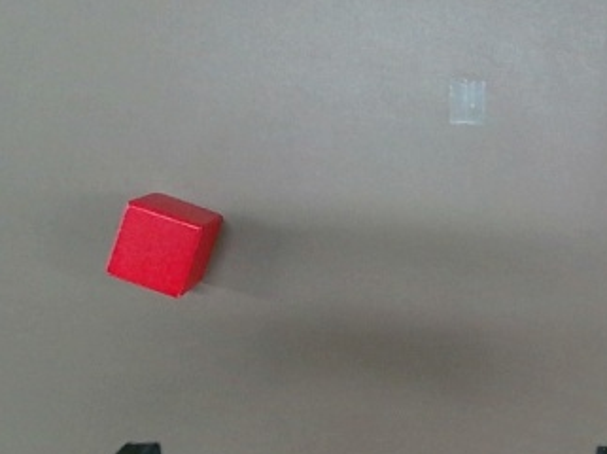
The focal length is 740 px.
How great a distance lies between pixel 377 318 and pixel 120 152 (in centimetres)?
20.8

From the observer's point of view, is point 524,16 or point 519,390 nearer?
point 524,16

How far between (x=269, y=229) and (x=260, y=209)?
1.6 centimetres

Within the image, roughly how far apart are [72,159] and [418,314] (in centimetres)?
25.7

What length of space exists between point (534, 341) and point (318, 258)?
16.2 cm

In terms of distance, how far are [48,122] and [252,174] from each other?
140mm

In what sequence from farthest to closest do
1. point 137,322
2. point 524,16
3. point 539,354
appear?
point 137,322 → point 539,354 → point 524,16

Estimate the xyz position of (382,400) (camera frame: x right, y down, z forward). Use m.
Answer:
(0.057, 0.122, 0.522)

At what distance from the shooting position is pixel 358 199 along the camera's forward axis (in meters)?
0.502

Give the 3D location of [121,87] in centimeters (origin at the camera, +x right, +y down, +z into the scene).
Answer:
(-11.9, -9.3, 51.0)

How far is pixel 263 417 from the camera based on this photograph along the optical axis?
21.05 inches

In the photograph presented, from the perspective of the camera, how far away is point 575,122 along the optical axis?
47.3cm

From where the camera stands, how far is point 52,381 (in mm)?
550

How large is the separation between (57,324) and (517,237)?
0.323m

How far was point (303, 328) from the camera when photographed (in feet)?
1.709

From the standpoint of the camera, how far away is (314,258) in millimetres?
512

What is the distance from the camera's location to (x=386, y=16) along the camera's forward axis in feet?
1.571

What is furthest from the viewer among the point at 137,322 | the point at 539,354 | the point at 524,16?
the point at 137,322

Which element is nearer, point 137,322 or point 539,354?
point 539,354

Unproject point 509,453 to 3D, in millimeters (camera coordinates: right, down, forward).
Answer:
(147, 162, 515)

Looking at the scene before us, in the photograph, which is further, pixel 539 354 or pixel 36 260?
pixel 36 260

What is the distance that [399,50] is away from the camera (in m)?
0.481

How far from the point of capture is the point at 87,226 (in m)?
0.529
